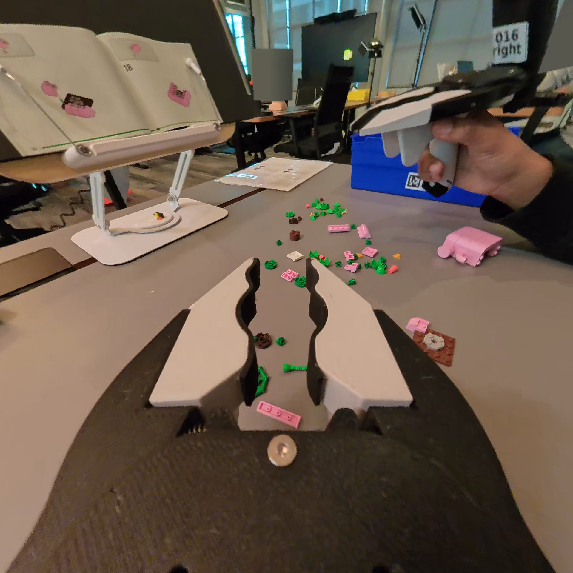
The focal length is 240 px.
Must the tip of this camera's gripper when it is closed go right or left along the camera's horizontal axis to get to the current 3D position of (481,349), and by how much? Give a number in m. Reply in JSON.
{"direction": "right", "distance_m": 0.171}

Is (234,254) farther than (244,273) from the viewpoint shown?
Yes

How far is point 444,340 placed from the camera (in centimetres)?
21.8

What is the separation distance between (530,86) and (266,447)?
0.393m

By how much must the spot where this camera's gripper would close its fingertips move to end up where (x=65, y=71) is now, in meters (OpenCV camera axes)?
(-0.223, -0.202, 0.090)

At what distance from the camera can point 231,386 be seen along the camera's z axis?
68mm

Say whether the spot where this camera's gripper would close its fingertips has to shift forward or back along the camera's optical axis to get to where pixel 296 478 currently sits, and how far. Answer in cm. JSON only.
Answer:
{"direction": "back", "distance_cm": 10.6}

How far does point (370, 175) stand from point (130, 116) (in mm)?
428

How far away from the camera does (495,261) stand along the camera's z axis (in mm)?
311

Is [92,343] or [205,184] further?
[205,184]

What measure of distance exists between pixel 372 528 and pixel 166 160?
5.073 meters

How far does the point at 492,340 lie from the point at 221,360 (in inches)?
9.99

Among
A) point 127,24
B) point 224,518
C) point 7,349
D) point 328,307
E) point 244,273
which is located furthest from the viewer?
point 127,24

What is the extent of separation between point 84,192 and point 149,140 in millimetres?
3557

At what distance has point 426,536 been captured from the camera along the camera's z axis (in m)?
0.040

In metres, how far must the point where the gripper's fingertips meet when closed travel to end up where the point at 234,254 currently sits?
0.212

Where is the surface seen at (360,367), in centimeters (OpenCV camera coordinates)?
(2.2, 2.4, 7.2)

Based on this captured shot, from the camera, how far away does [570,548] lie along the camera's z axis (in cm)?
12.0

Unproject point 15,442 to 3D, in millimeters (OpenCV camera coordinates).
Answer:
(-187, 108, 166)

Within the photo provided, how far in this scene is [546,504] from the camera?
133 mm

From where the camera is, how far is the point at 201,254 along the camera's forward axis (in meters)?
0.351

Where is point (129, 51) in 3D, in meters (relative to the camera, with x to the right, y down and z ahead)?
(-0.187, -0.280, 0.286)

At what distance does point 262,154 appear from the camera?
9.245 ft

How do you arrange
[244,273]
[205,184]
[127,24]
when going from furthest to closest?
[205,184]
[127,24]
[244,273]

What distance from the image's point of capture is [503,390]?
0.183 meters

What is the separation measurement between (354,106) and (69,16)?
362.8cm

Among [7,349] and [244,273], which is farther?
[7,349]
